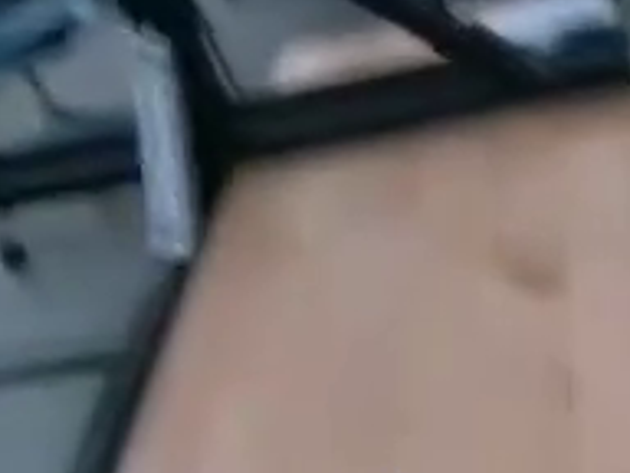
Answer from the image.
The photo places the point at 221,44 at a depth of 765 mm.
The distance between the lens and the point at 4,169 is 855 mm.
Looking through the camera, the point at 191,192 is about 742 mm away.
